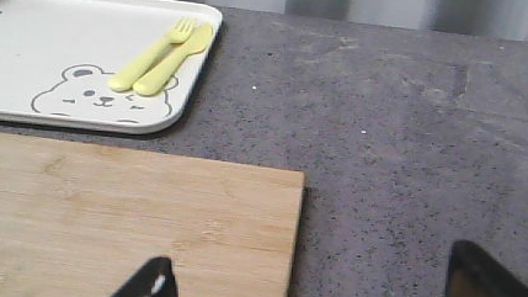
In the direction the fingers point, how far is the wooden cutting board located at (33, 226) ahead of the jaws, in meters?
0.230 m from the fingertips.
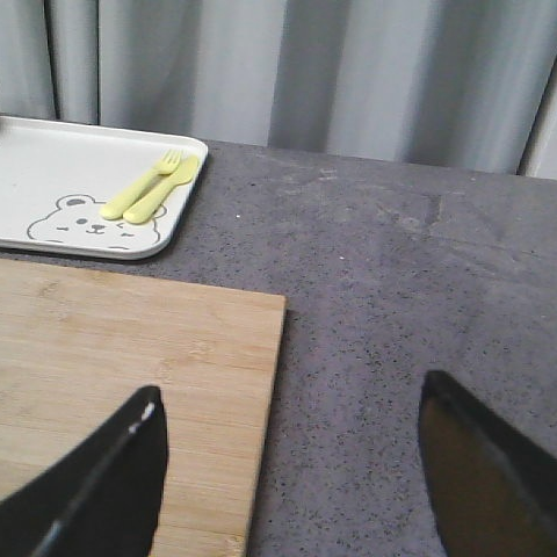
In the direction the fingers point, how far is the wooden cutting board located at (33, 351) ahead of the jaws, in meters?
0.226 m from the fingertips.
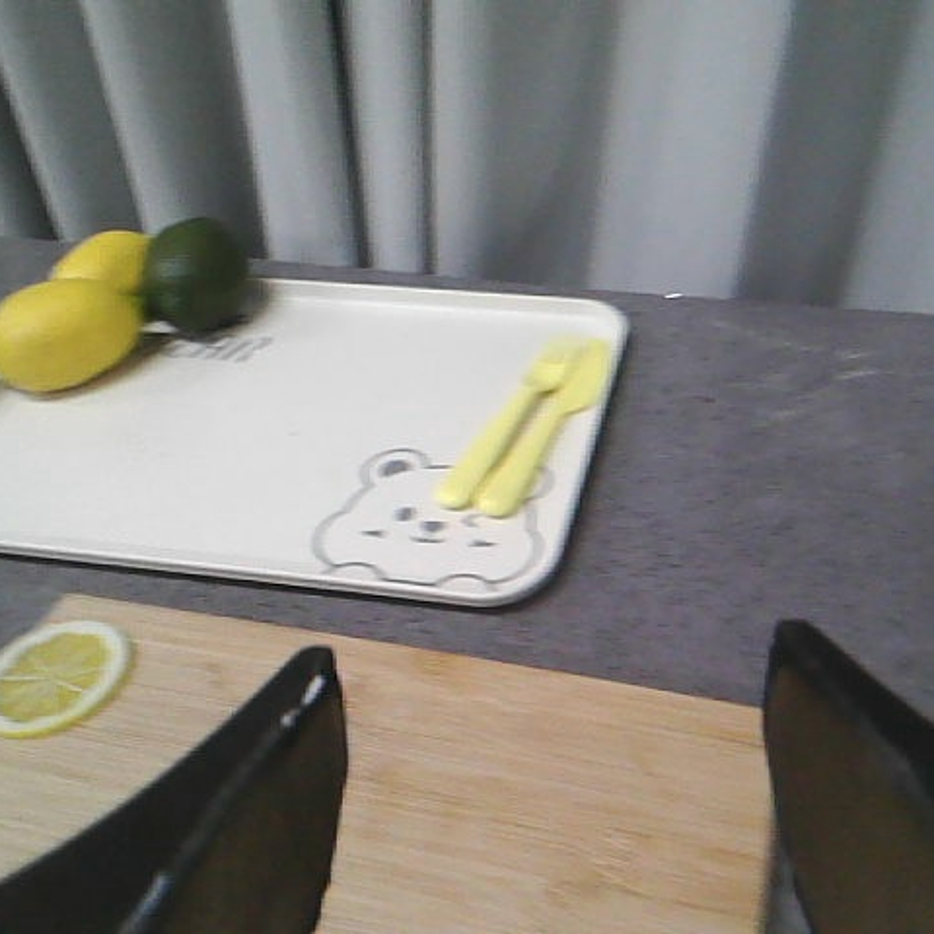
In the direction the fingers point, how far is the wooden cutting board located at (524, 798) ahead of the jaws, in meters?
0.190 m from the fingertips.
